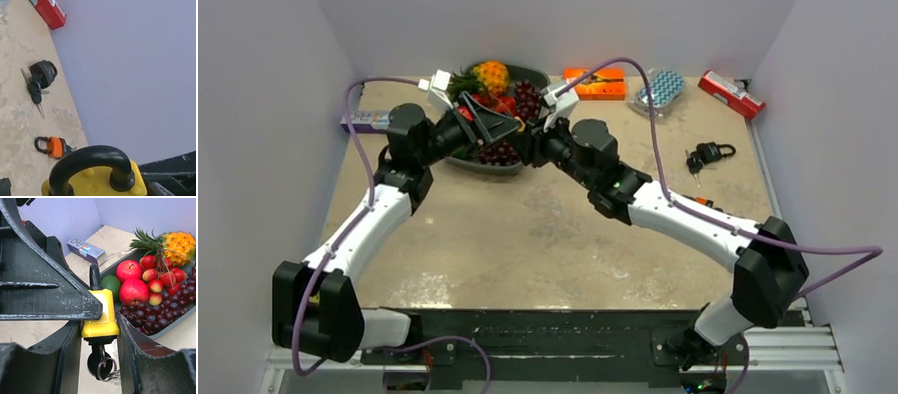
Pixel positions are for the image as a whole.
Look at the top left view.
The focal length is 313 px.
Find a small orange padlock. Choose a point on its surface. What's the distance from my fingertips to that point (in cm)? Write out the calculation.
Where the fingertips would meet: at (76, 185), depth ≈ 14.8 cm
Small orange padlock: at (50, 147), depth ≈ 65.0 cm
Ahead = object depth - fingertip depth = 65.0 - 14.8 = 50.2 cm
Right of the fingertips ≈ -8.1 cm
Down from the fingertips ≈ 0.4 cm
Total distance = sqrt(ahead^2 + right^2 + down^2) = sqrt(50.2^2 + (-8.1)^2 + 0.4^2) = 50.9 cm
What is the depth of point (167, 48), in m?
0.76
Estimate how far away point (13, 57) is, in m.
0.64
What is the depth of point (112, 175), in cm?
13.0
